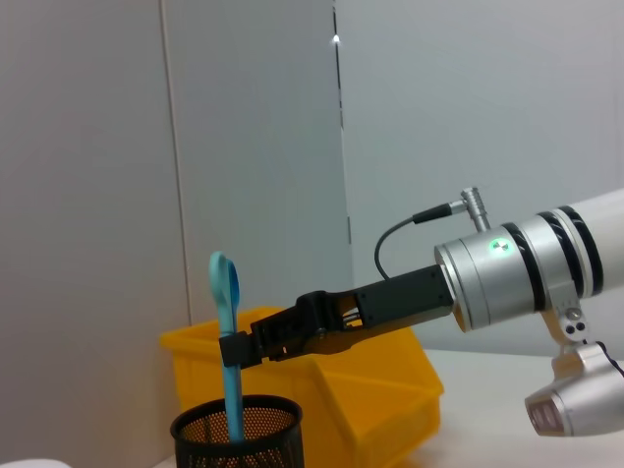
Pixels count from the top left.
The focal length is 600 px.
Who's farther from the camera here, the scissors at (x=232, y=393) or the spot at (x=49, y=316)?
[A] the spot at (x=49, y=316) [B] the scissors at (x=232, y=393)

[A] the spot at (x=49, y=316)

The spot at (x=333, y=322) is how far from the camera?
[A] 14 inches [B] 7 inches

[A] 14 inches

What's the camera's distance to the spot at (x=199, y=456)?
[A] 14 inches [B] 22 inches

[A] 14 inches

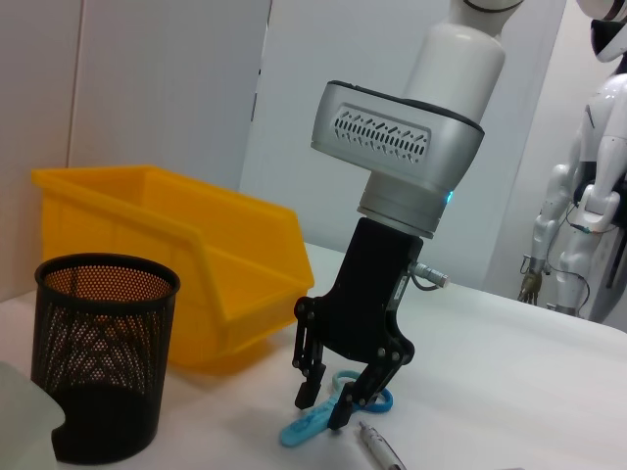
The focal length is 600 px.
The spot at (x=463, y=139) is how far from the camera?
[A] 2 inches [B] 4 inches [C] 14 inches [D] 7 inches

[C] 14 inches

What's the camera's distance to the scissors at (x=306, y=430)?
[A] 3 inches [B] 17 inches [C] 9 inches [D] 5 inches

[B] 17 inches

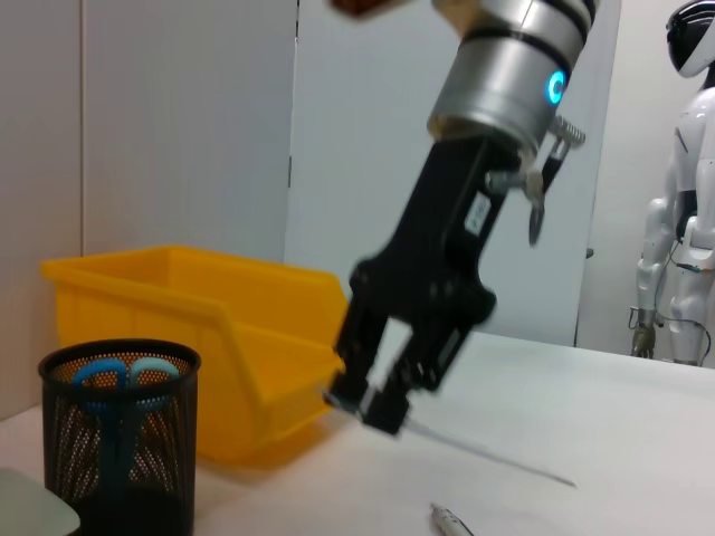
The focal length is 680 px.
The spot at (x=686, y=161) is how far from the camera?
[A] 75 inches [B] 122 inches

[A] 75 inches

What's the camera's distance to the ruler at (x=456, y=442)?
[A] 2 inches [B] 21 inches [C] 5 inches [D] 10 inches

[B] 21 inches

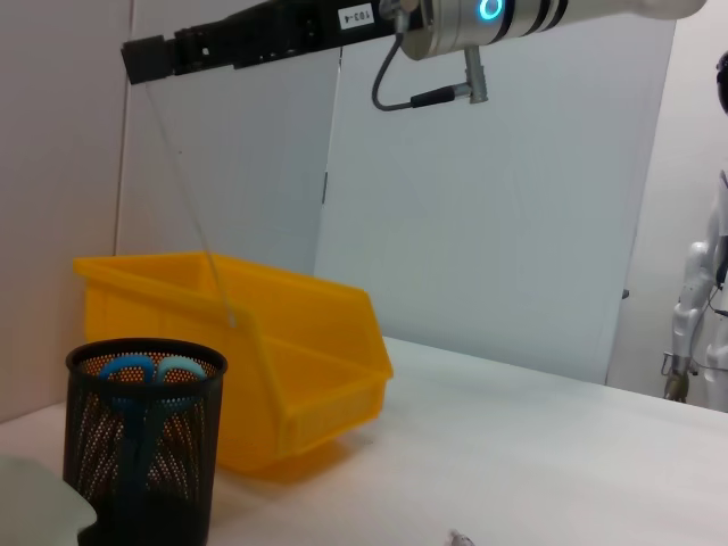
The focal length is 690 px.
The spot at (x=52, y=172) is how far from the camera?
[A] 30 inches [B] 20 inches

[B] 20 inches

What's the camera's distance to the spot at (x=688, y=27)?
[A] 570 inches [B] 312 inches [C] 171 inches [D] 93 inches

[D] 93 inches

